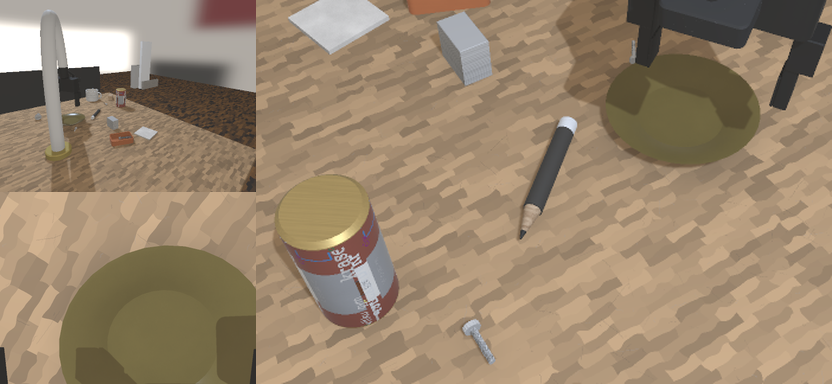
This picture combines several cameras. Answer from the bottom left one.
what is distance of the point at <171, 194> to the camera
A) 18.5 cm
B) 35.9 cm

A)

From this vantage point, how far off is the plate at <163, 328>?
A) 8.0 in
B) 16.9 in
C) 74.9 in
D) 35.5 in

A)

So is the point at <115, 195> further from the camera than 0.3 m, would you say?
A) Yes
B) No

B)

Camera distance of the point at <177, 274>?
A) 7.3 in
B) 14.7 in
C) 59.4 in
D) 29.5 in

A)

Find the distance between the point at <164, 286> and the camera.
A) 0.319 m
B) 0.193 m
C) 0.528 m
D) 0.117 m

B)

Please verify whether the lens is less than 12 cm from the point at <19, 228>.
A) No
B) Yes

A)

